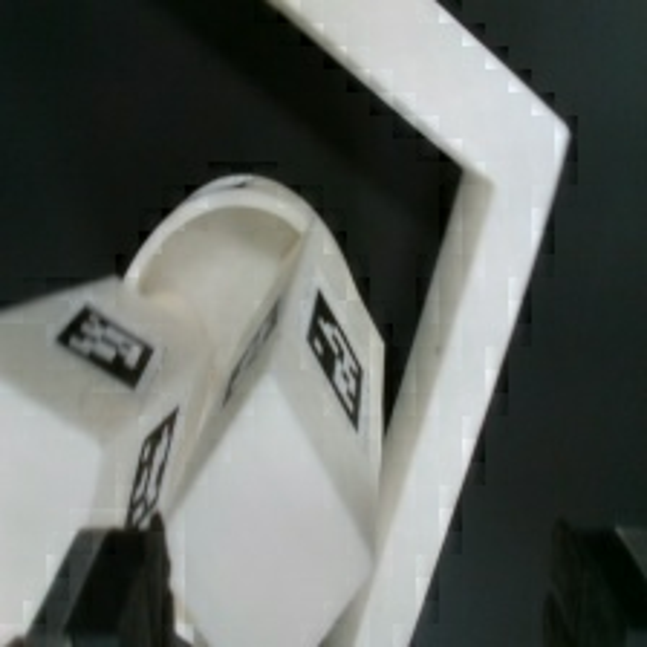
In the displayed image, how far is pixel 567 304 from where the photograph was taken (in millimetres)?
198

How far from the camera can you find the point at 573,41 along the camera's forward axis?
0.182 meters

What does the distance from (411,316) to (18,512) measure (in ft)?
0.463

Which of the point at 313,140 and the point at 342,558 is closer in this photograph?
the point at 342,558

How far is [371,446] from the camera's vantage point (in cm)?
12.1

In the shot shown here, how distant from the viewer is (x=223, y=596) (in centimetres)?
9.9

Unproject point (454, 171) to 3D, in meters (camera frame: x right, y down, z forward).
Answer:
(0.051, -0.033, 0.184)

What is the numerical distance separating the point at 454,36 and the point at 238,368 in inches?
3.57

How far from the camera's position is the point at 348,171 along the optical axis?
7.14 inches

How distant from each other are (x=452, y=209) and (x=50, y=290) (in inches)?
6.30

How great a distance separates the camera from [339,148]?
180 millimetres

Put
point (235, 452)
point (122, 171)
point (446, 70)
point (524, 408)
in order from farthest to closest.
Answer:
1. point (524, 408)
2. point (122, 171)
3. point (446, 70)
4. point (235, 452)

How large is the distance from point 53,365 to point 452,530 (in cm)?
16.6

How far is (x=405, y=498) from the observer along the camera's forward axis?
17.1cm

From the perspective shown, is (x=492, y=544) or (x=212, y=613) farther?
(x=492, y=544)

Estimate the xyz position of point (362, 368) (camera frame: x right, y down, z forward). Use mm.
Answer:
(10, 8, 136)

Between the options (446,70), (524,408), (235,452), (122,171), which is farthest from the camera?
(524,408)

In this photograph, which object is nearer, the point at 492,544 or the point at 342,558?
the point at 342,558

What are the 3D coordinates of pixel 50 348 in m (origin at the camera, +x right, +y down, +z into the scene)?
(-0.065, 0.004, 0.107)

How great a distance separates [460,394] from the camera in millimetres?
166

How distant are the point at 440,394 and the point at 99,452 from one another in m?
0.113

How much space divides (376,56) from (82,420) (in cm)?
10.2

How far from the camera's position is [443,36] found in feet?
0.482
